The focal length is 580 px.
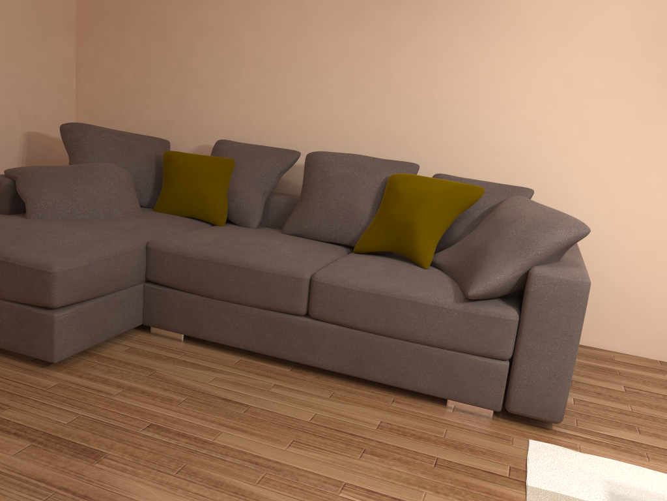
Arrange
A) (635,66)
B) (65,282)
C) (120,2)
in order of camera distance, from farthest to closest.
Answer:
(120,2) → (635,66) → (65,282)

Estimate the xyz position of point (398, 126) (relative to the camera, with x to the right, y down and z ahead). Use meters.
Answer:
(0.46, -0.88, 4.10)

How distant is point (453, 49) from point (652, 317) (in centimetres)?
219

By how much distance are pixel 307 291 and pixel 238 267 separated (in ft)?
1.31

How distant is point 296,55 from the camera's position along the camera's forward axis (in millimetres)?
4257

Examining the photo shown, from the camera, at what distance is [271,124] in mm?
4418

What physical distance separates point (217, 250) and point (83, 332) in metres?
0.78

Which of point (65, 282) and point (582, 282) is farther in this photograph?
point (65, 282)

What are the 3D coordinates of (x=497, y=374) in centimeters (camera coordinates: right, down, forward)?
(76, 57, 269)

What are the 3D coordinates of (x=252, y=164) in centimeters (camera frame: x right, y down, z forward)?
(-56, -59, 398)

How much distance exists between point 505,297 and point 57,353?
217cm

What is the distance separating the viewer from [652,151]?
359cm

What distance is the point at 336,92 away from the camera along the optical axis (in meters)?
4.20

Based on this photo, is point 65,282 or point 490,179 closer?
point 65,282

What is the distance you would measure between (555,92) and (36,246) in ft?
10.4

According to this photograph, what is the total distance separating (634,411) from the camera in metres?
3.00

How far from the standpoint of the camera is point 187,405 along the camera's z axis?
259cm

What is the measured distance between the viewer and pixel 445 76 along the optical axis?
155 inches

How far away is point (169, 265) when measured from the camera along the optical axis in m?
3.19

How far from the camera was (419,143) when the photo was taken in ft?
13.3

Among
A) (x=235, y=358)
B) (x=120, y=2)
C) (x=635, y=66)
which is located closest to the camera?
(x=235, y=358)

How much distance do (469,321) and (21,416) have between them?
6.44 ft

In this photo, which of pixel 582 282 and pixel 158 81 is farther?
pixel 158 81
